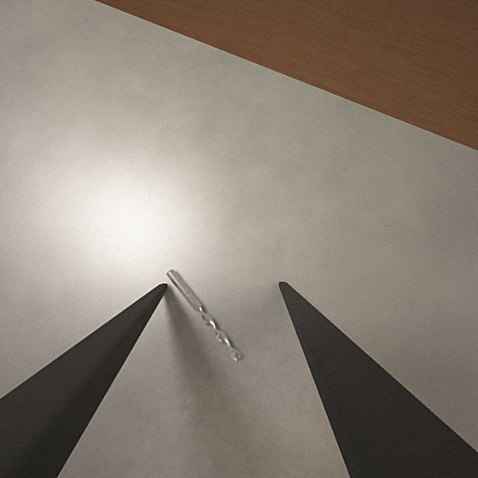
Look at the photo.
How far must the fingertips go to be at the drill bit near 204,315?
Measured at the fingertips, my distance to the drill bit near 204,315 is 0.7 inches.

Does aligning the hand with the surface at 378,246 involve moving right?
Yes

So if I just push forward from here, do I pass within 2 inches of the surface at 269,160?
No

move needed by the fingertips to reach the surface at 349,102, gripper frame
Seen from the gripper's frame, the fingertips reach the surface at 349,102 by moving 3.4 inches to the right, 4.3 inches up and 2.4 inches forward.

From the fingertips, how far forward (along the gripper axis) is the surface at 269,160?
Projected onto the approach axis, the distance from the fingertips to the surface at 269,160 comes to 1.5 inches.

